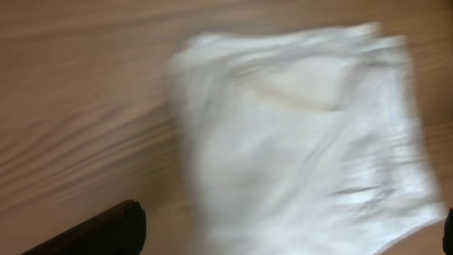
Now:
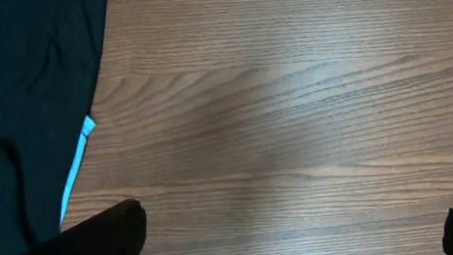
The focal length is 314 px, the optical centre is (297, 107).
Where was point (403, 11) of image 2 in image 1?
[264, 30]
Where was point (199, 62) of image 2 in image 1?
[55, 107]
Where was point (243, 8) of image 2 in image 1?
[98, 45]
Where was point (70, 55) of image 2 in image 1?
out of view
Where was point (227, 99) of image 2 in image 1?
[94, 142]
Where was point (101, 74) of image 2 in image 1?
out of view
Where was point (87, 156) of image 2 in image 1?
out of view
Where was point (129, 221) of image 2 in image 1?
on the gripper
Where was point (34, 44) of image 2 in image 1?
out of view
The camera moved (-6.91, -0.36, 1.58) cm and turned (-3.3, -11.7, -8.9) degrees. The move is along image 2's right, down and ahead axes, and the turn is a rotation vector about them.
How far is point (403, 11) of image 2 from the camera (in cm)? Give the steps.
In image 1: (264, 30)
Lens distortion: small
With the camera's turn undone = (264, 30) rotated by (3.3, 11.7, 8.9) degrees = (342, 11)
Parallax in x = 342 - 403 = -61 px
Pixels from centre = 342 - 297 = 45 px
Depth = (focal length · move right - pixels from centre · move ahead) / parallax = (314 · (-6.91) - 45 · 1.58) / (-61) = (-2169.74 - 71.1) / (-61) = -2240.84 / (-61) = 36.7 cm
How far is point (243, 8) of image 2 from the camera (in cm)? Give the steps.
In image 1: (98, 45)
Lens distortion: small
With the camera's turn undone = (98, 45) rotated by (3.3, 11.7, 8.9) degrees = (188, 10)
Parallax in x = 188 - 243 = -55 px
Pixels from centre = 188 - 297 = -109 px
Depth = (focal length · move right - pixels from centre · move ahead) / parallax = (314 · (-6.91) - (-109) · 1.58) / (-55) = (-2169.74 - (-172.22)) / (-55) = -1997.52 / (-55) = 36.3 cm
